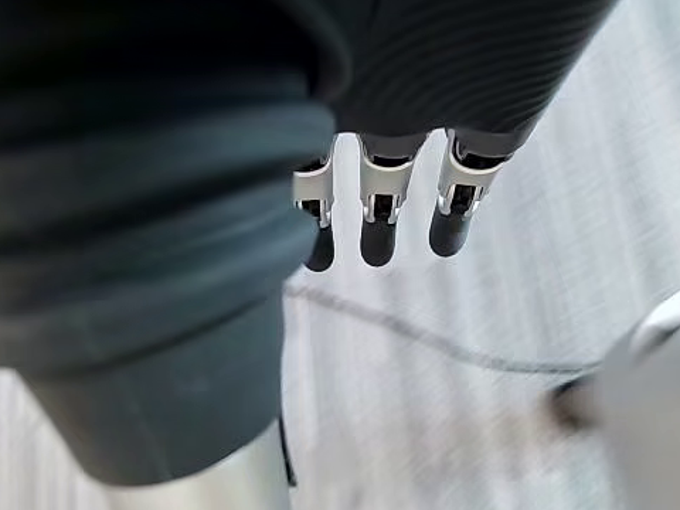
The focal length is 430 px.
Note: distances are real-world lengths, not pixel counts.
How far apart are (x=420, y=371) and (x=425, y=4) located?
0.55 m

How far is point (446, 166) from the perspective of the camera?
0.493 feet

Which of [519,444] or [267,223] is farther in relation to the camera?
[519,444]

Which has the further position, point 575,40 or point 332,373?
point 332,373

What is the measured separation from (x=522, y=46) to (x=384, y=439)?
22.70 inches

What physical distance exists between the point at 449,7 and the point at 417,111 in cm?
2.4

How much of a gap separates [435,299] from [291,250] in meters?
0.53

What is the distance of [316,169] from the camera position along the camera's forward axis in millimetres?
137

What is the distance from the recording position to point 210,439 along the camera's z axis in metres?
0.06

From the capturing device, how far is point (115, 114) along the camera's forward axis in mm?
44

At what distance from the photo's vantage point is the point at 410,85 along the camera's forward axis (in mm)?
79

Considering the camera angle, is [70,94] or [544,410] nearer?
[70,94]

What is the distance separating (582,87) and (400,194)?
19.45 inches

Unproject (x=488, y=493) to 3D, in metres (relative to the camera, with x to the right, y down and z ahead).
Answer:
(0.185, 0.298, 0.506)

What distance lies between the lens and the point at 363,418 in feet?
1.93

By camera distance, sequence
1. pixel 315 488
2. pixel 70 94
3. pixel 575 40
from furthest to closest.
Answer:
pixel 315 488
pixel 575 40
pixel 70 94

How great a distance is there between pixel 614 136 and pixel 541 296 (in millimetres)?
205

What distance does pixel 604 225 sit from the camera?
50.6 cm

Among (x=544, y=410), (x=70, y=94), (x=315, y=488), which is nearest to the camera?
(x=70, y=94)

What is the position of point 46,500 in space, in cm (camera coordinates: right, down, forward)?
(-60.6, 50.7, 84.1)

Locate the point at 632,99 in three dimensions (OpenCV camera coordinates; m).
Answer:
(0.343, -0.181, 0.516)

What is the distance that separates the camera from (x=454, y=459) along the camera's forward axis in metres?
0.53

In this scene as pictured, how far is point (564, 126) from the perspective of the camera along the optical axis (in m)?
0.54
